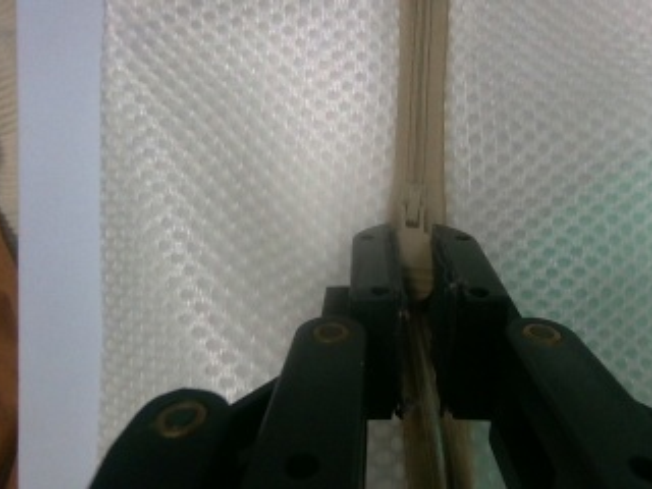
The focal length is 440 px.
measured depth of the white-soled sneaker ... white-soled sneaker not found
